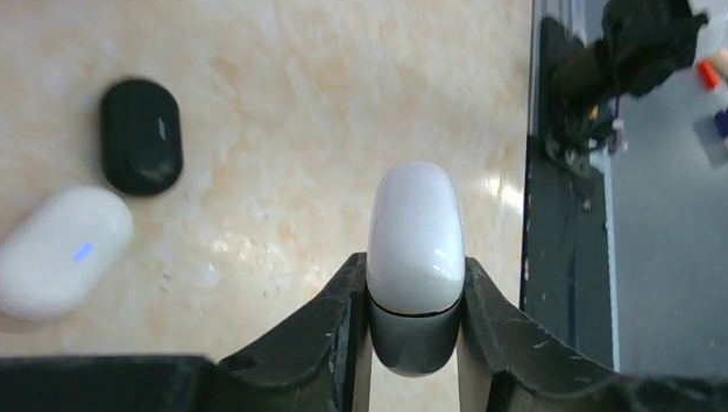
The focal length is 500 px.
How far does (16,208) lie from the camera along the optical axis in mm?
253

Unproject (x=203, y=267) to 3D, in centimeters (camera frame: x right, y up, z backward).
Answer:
(-8.8, -3.4, -28.9)

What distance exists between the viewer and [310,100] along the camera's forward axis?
363 mm

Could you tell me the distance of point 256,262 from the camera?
305 millimetres

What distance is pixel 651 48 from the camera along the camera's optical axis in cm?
41.4

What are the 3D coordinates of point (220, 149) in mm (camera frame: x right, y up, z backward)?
(-86, 34, -316)

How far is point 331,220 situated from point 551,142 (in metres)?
0.269

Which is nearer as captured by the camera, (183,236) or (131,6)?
(183,236)

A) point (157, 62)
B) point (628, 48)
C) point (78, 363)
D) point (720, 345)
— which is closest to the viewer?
point (78, 363)

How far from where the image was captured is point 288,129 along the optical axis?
0.345 m

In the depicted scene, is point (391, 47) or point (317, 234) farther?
point (391, 47)

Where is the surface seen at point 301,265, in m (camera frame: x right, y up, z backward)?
(-0.038, -0.037, -0.319)

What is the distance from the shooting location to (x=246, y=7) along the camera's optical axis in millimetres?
358

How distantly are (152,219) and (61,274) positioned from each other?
0.056 m

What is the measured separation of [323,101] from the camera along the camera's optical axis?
36.8 centimetres

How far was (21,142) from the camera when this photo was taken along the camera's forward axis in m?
0.263

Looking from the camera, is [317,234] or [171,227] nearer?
[171,227]

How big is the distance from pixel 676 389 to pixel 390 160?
35.5 centimetres

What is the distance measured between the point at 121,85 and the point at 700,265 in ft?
2.120

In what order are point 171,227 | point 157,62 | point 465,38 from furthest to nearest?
point 465,38
point 157,62
point 171,227

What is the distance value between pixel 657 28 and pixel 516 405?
45.4 cm

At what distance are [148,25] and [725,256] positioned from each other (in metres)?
0.719

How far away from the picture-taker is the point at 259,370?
0.073 m
